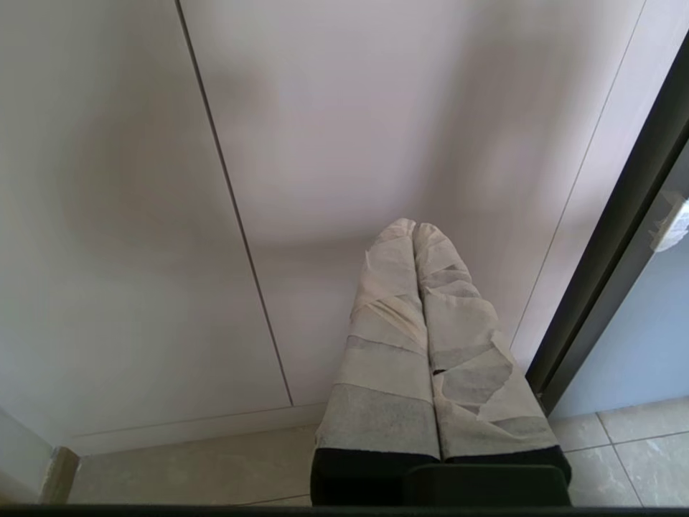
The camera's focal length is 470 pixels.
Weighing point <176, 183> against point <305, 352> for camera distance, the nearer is point <176, 183>.
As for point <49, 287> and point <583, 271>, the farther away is point <583, 271>.
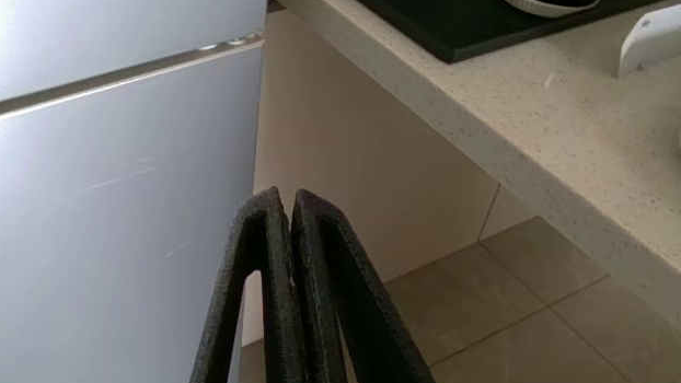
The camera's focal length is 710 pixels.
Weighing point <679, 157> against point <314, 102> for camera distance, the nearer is point <679, 157>.
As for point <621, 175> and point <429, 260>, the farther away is point <429, 260>.
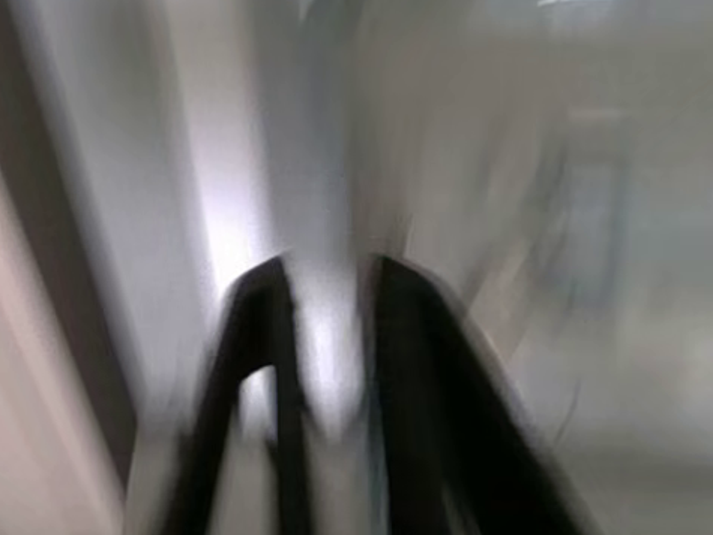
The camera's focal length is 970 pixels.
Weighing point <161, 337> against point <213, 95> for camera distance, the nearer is point <213, 95>.
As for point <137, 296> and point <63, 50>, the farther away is point <137, 296>.
